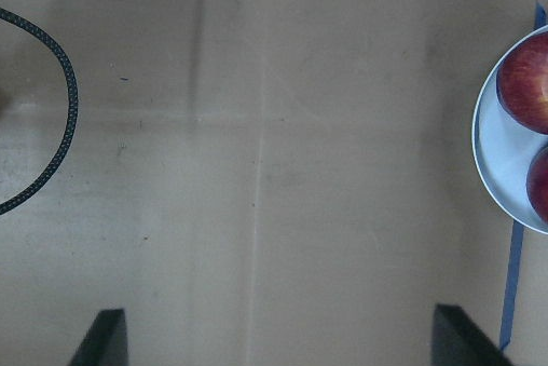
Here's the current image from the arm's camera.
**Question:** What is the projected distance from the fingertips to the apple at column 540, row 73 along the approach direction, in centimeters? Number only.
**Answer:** 20.5

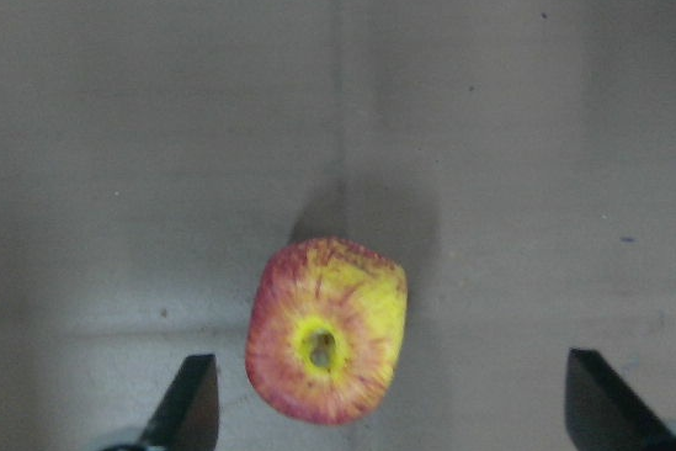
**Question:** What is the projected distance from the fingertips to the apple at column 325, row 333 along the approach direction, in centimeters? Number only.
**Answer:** 4.9

